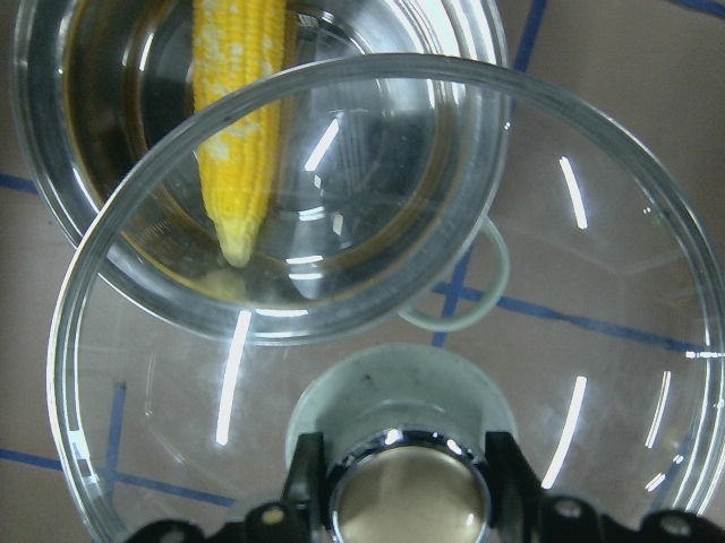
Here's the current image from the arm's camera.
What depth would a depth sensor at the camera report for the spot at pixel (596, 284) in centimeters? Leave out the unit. 41.7
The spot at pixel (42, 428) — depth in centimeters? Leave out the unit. 45.3
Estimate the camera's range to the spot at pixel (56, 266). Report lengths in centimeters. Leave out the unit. 41.6
